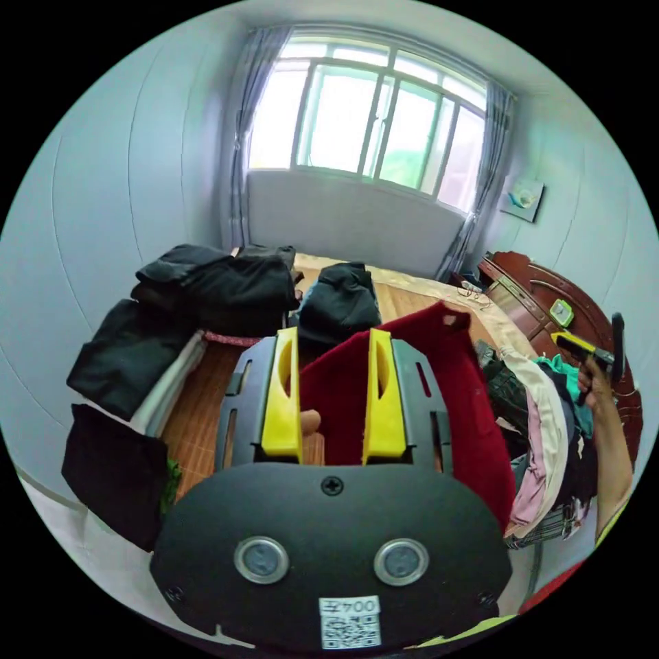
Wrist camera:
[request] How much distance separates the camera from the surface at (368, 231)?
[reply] About 2.48m
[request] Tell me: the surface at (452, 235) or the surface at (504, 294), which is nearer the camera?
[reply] The surface at (504, 294)
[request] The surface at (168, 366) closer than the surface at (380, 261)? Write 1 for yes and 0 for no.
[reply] 1
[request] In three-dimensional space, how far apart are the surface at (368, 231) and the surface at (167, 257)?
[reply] About 2.50m
